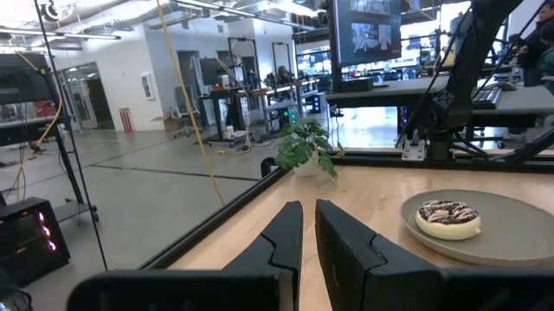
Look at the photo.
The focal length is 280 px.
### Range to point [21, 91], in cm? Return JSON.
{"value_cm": 225.0}

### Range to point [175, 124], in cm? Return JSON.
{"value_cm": 555.8}

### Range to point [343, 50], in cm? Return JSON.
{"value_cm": 116.7}

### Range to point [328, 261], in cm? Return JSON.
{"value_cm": 8.6}

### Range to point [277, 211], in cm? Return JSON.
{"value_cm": 55.5}

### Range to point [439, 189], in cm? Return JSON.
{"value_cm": 55.1}

